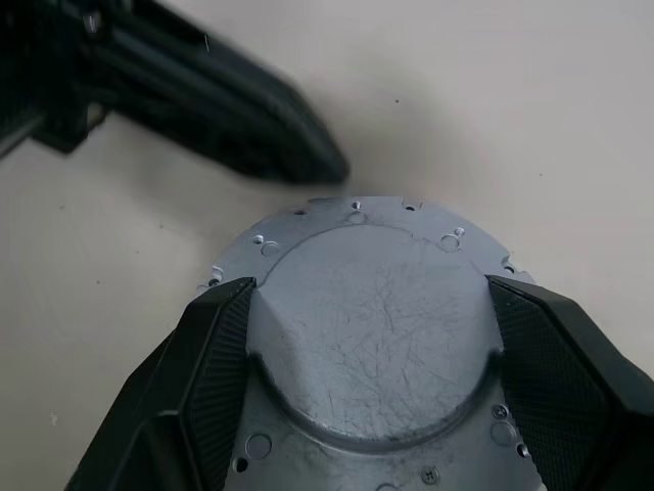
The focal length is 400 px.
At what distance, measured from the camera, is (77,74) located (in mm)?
99

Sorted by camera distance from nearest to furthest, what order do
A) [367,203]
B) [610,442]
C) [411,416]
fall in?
[610,442]
[411,416]
[367,203]

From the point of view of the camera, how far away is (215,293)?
0.09 m

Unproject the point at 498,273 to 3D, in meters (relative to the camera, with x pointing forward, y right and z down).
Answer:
(0.103, 0.045, 0.007)

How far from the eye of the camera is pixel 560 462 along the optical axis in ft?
0.22

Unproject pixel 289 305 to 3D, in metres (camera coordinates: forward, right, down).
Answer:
(0.096, -0.008, 0.014)

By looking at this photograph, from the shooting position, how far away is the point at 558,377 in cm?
6.7

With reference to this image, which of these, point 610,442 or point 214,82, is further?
point 214,82

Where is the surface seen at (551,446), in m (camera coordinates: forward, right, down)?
(0.068, 0.039, 0.034)

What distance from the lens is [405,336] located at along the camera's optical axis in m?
0.09

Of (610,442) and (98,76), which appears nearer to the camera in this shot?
(610,442)

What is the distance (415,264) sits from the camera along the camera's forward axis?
0.10 metres

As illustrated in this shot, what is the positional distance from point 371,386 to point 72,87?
10.3 cm

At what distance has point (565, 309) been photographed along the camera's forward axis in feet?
0.24

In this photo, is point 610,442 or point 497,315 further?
point 497,315

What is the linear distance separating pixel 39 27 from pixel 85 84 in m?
0.01

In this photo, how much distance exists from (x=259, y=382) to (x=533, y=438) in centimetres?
5.5

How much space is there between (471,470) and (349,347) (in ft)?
0.11

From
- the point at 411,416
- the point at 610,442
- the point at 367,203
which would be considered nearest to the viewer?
the point at 610,442

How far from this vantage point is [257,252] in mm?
111

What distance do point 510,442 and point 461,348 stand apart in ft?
0.07

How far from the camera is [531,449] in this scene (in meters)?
0.07
